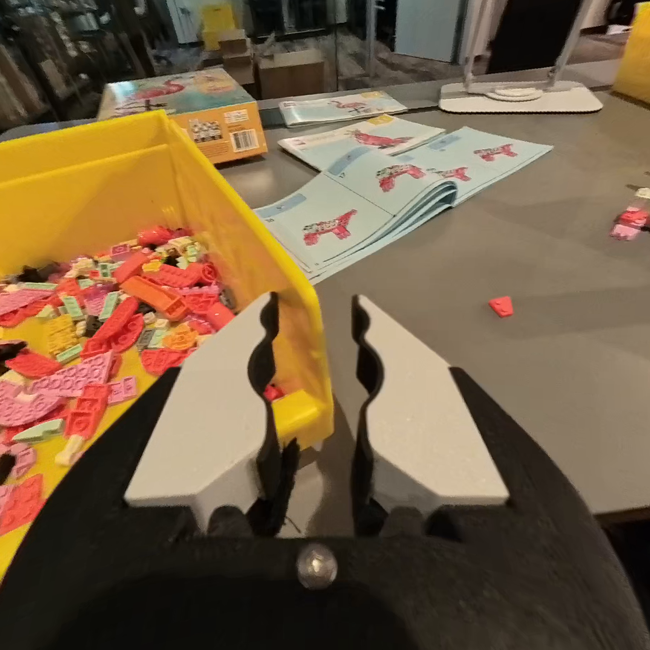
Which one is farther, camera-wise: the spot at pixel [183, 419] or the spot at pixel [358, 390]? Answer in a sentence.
Of the pair the spot at pixel [183, 419] and the spot at pixel [358, 390], the one farther out is the spot at pixel [358, 390].
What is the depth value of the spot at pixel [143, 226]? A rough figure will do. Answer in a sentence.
The distance between the camera and the spot at pixel [143, 226] comes out to 31 cm.
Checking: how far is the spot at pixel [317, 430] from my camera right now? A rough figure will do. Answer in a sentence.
The range from the camera to the spot at pixel [317, 430] is 15 cm.
